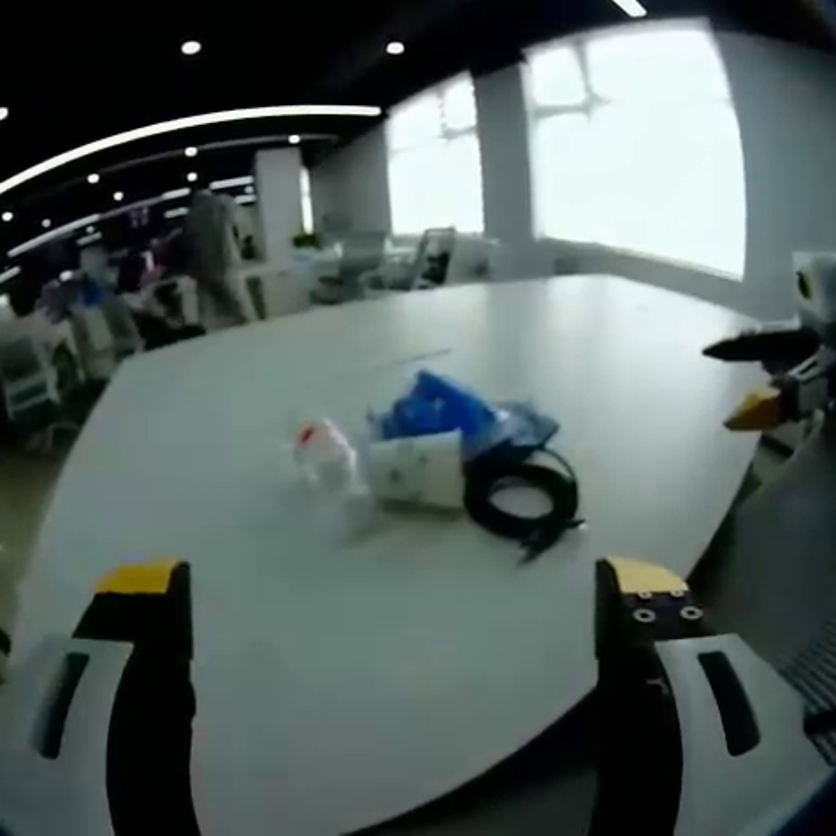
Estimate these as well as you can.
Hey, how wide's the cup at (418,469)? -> ~8.5 cm.
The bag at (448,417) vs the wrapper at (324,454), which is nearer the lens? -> The wrapper.
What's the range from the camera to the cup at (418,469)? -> ~31.6 cm.
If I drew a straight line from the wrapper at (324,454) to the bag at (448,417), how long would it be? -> ~14.6 cm.
